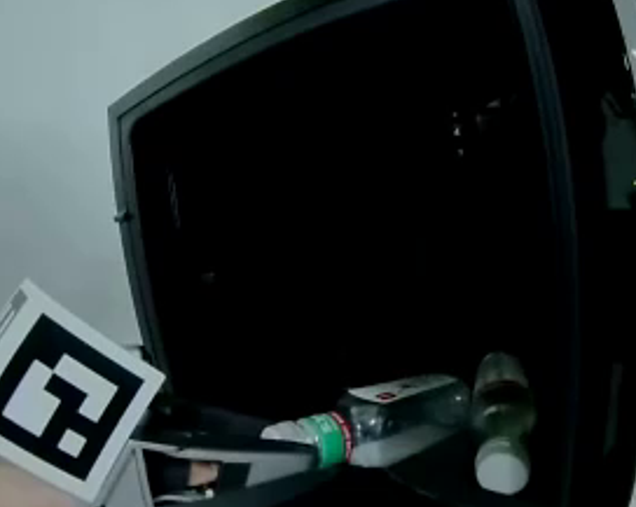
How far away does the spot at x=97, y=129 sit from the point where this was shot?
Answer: The estimated depth of the spot at x=97, y=129 from the camera is 64.3 centimeters.
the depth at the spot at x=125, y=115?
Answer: Seen from the camera, the spot at x=125, y=115 lies at a depth of 30.9 centimeters.
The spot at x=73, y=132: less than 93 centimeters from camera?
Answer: yes
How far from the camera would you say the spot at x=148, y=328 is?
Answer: The spot at x=148, y=328 appears at a camera distance of 31.8 centimeters.
